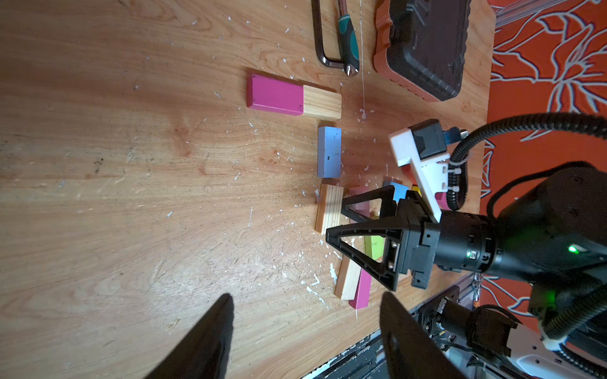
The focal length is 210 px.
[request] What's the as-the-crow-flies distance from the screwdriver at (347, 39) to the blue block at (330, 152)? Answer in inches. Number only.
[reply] 5.3
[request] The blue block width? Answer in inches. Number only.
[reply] 1.2
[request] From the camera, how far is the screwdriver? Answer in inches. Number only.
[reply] 10.5
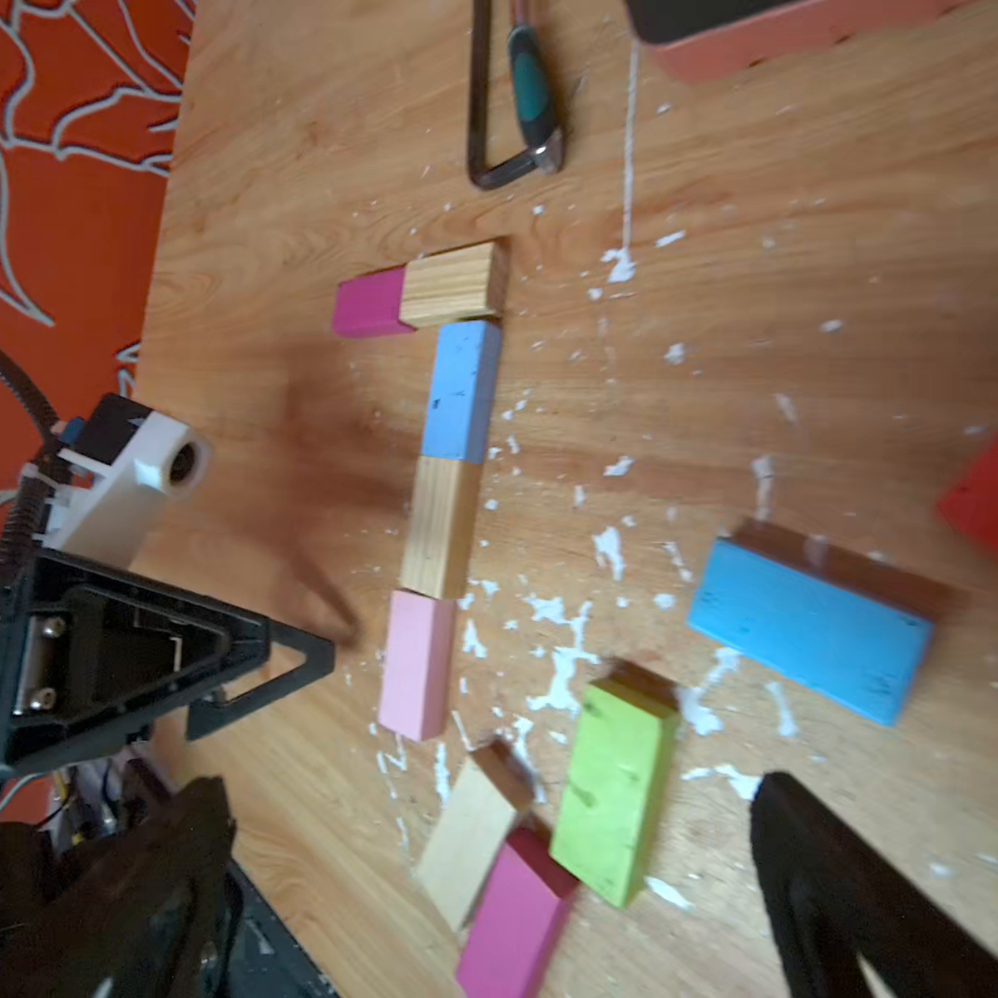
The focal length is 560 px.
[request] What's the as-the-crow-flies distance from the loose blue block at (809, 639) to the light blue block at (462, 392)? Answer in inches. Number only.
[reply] 6.5
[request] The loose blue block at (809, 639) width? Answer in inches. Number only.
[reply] 1.1
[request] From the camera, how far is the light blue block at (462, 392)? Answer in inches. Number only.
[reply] 10.2
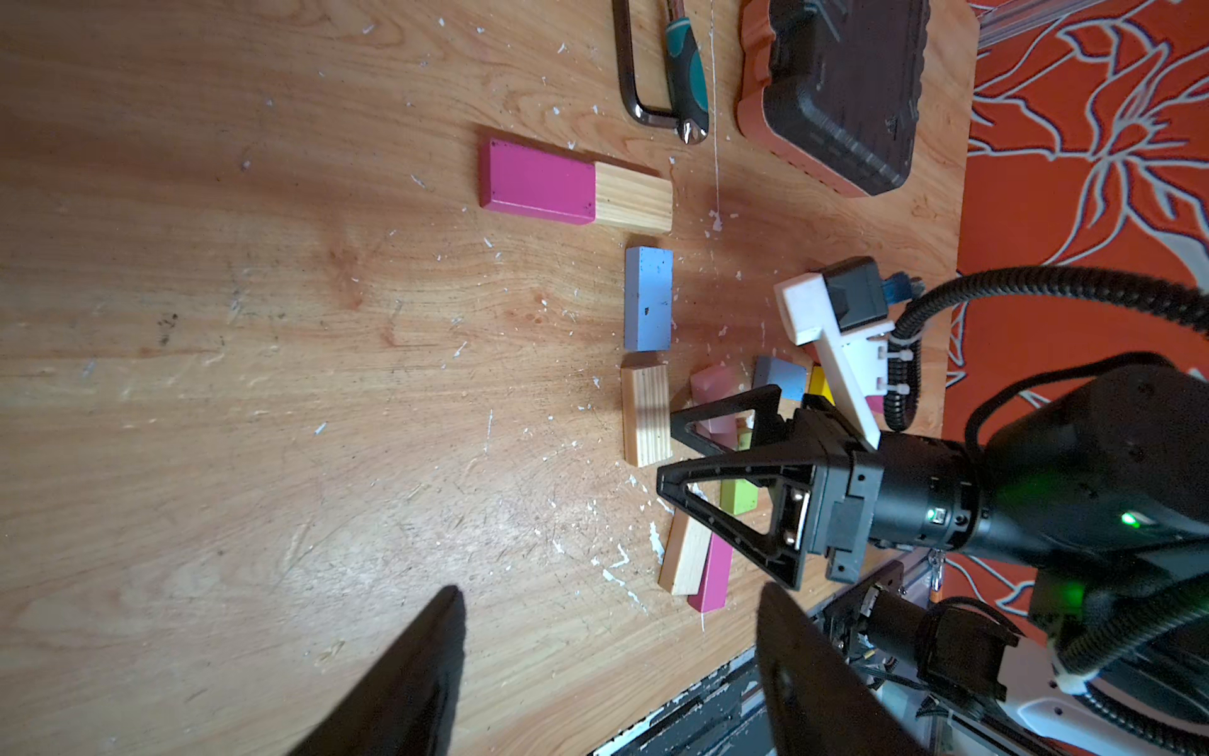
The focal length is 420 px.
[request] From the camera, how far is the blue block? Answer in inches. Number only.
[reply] 10.3
